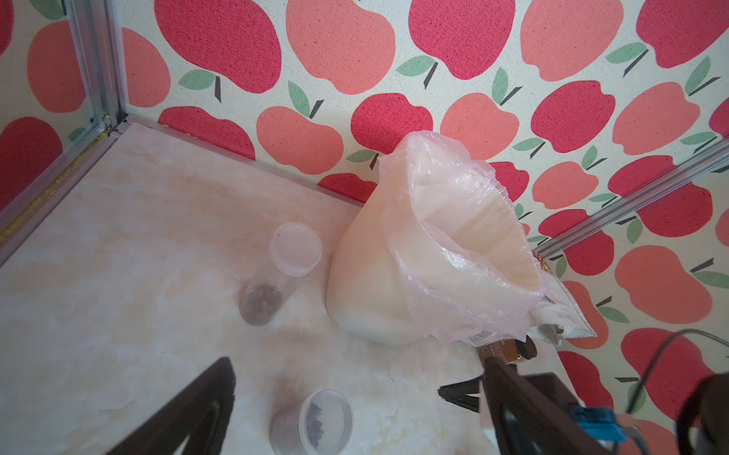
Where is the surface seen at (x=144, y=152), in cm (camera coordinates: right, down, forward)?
(-36.6, -11.2, 43.2)

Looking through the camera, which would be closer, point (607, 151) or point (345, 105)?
point (345, 105)

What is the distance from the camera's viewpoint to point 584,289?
0.770 m

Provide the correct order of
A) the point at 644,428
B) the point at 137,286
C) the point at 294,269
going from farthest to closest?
the point at 644,428, the point at 137,286, the point at 294,269

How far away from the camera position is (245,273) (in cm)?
40.7

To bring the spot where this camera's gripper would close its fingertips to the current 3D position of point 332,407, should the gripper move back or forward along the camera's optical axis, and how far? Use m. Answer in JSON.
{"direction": "forward", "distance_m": 0.161}

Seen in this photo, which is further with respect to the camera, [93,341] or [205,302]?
[205,302]

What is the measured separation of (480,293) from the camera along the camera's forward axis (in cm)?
26.1

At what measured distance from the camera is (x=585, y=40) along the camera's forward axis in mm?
457

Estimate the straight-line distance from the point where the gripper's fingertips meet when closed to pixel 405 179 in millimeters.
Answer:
221

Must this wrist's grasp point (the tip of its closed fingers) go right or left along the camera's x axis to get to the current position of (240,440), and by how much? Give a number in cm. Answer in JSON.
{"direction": "left", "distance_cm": 13.8}

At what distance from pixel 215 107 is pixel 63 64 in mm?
196

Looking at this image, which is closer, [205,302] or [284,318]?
[205,302]

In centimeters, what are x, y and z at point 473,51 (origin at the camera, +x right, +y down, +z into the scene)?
(20.4, -28.9, 45.6)

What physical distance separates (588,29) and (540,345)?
2.263ft

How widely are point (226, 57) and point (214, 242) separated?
0.295 meters

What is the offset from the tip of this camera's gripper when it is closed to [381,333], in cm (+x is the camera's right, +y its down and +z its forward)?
(3.4, 11.0, 30.0)

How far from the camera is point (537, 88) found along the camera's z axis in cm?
51.1

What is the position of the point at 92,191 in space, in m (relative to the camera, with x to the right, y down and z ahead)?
(-0.380, -0.042, 0.361)

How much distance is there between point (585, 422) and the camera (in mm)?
247

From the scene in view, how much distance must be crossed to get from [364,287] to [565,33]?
541 mm

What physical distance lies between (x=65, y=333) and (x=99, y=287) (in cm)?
5.2

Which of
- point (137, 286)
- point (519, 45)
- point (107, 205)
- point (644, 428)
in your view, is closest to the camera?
point (137, 286)

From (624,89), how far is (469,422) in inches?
27.12

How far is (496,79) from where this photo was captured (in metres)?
0.493

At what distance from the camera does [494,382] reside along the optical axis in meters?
0.087

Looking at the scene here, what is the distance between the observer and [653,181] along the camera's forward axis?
2.247 ft
